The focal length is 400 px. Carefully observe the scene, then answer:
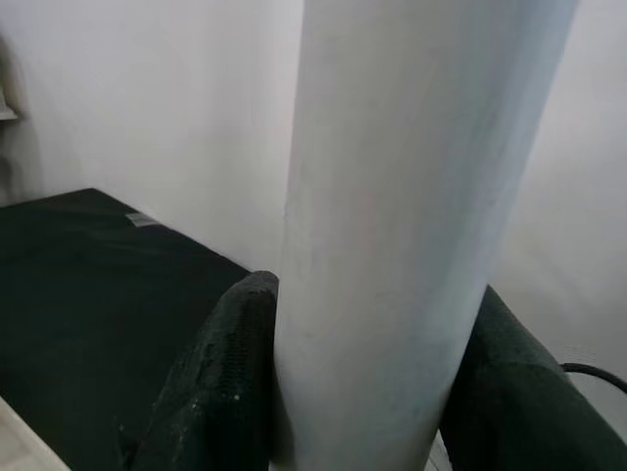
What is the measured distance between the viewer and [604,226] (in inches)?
12.47

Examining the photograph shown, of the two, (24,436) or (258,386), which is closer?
(258,386)

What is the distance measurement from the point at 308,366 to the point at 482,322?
30mm

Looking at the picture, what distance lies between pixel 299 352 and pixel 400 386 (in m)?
0.016

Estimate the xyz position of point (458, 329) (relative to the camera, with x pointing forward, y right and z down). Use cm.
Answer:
(6.0, 2.2, 1.4)

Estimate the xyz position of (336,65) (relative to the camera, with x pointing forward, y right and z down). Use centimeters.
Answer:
(5.3, 0.3, -2.3)

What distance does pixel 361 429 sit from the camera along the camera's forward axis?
0.062 metres

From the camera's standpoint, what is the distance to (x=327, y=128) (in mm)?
54

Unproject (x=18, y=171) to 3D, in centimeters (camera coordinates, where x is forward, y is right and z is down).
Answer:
(84.2, -63.7, -14.0)

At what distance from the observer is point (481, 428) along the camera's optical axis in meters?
0.060

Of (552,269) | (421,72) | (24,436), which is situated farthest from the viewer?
(552,269)

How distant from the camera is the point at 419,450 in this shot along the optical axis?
0.067 metres

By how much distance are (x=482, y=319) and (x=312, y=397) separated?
0.102 feet

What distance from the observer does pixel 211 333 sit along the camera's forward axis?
68mm

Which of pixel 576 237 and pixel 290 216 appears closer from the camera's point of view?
pixel 290 216

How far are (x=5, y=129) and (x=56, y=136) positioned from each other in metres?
0.143

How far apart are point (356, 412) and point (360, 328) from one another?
1.5 centimetres

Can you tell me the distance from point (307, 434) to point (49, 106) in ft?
3.032

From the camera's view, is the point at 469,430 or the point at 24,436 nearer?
the point at 469,430

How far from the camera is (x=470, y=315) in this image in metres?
0.061

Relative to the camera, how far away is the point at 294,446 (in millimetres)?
67

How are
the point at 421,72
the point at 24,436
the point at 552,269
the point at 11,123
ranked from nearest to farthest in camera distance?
the point at 421,72
the point at 24,436
the point at 552,269
the point at 11,123

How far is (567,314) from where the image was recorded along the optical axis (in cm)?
35.2
